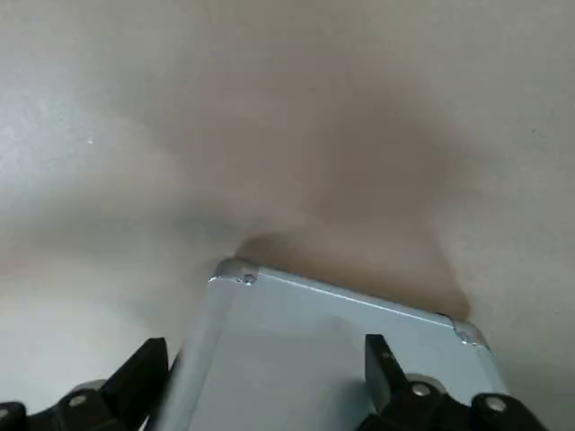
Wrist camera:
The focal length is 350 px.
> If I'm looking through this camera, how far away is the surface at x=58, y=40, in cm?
15.3 centimeters
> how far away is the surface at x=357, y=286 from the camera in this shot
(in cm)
20.4 centimeters
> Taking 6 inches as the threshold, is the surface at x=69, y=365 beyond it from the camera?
Yes
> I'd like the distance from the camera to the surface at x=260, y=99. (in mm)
156 millimeters
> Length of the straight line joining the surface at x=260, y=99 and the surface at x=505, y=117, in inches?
4.2 inches
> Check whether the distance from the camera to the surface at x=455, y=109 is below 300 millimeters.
Yes
